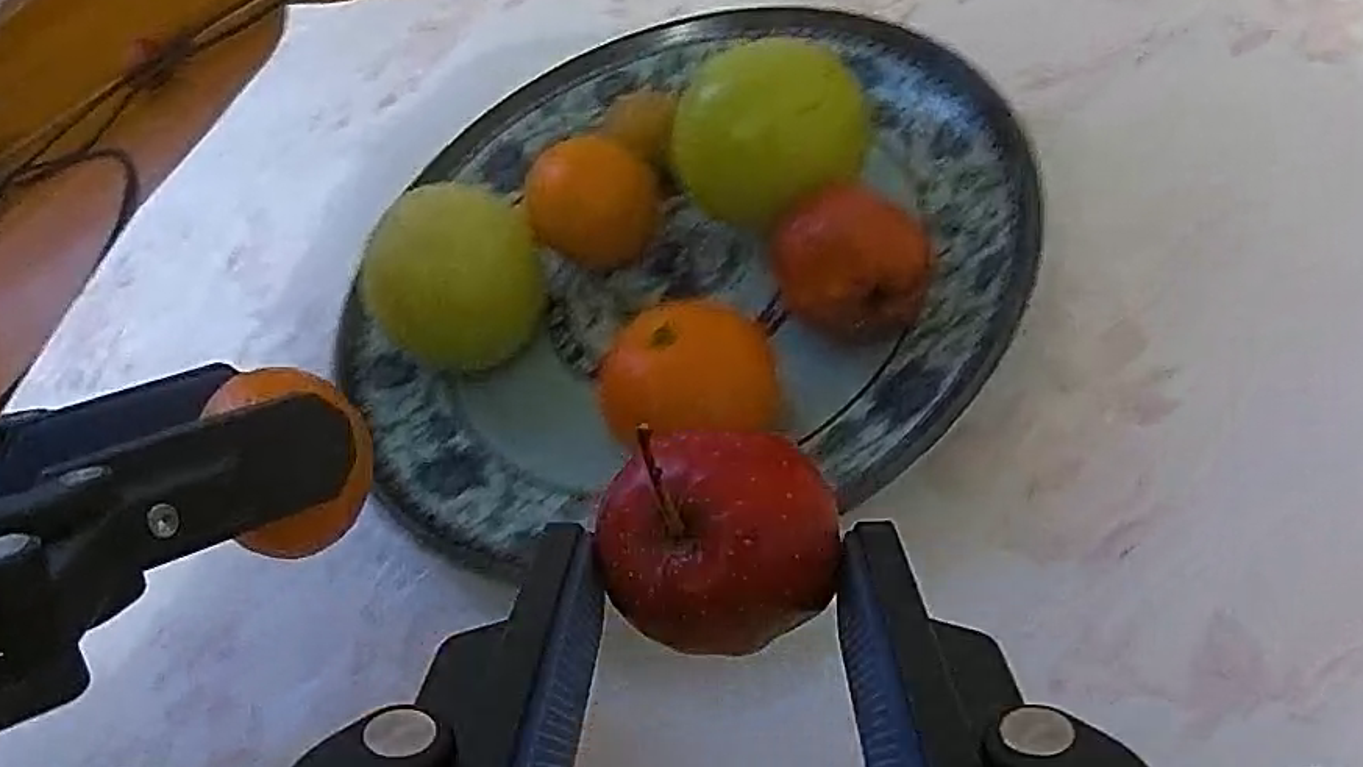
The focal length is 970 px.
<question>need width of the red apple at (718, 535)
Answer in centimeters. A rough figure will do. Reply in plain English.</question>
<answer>The breadth of the red apple at (718, 535) is about 3cm.</answer>
